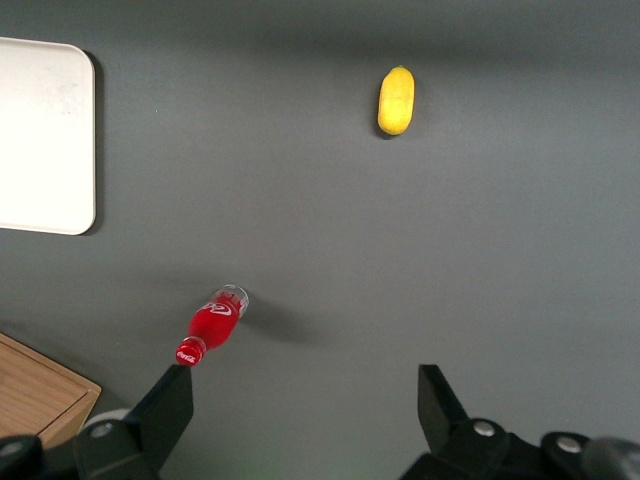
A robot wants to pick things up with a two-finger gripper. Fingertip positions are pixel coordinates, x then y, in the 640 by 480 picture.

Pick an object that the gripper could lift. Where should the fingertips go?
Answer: [[370, 100], [417, 102]]

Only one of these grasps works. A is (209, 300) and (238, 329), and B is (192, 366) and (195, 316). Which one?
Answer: B

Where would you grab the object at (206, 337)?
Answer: [[184, 327], [215, 353]]

